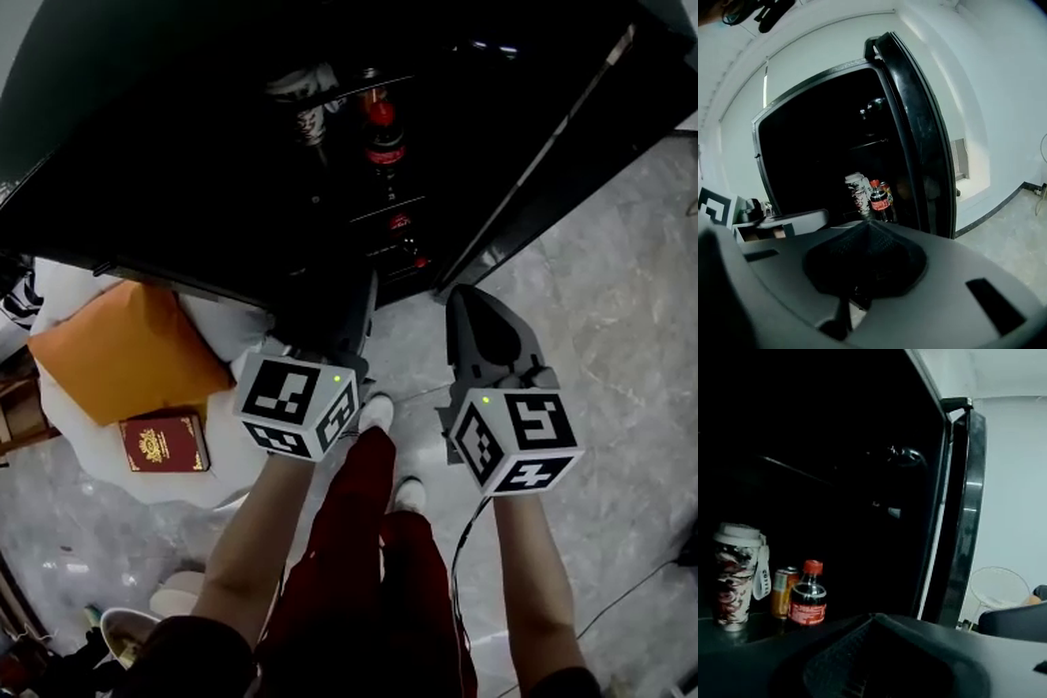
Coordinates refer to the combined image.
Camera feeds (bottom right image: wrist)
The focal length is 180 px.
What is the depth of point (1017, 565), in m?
1.43
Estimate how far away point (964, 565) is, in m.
0.23
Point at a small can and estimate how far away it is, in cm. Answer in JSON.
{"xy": [782, 591], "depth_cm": 34.3}
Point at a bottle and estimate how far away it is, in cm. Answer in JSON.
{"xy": [807, 594], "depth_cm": 25.2}
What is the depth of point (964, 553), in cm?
23.4
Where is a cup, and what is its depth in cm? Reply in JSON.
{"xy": [734, 577], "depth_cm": 25.0}
